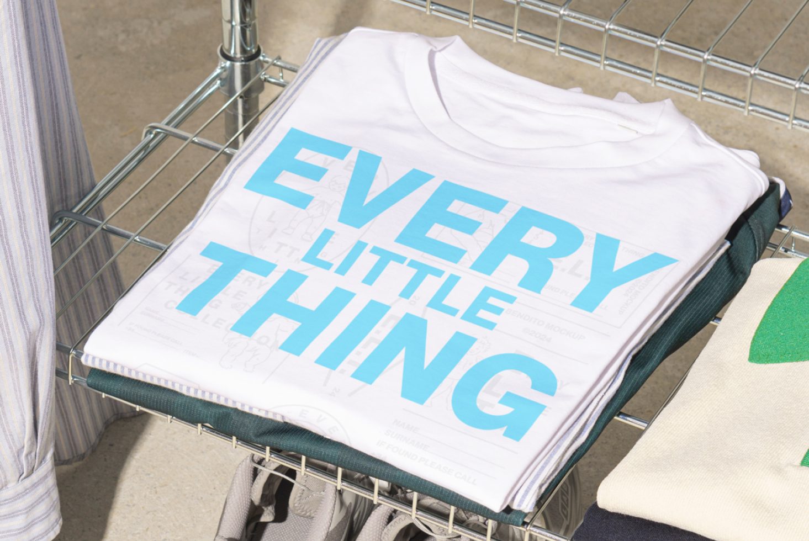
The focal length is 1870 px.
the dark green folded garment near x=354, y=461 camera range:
1.26 meters
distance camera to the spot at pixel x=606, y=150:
1.37 meters
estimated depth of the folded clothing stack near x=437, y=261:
1.32 meters
